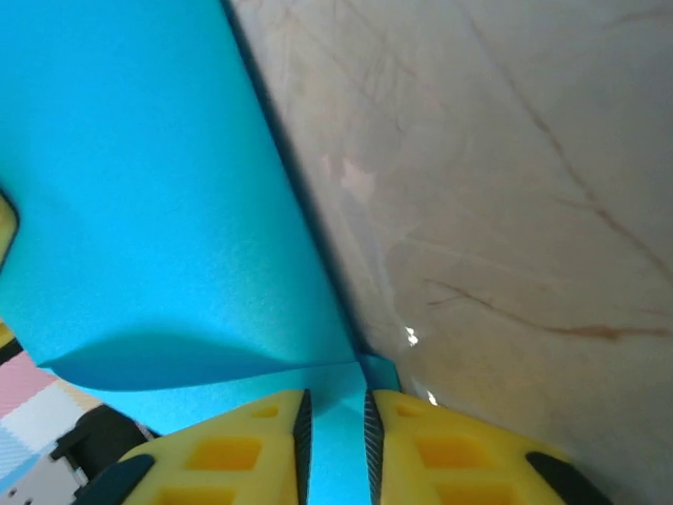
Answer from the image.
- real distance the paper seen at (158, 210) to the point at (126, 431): 42 centimetres.
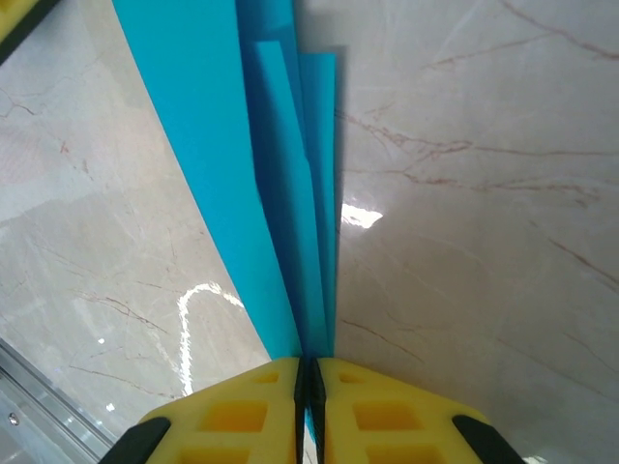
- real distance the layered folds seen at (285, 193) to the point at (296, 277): 2 centimetres.
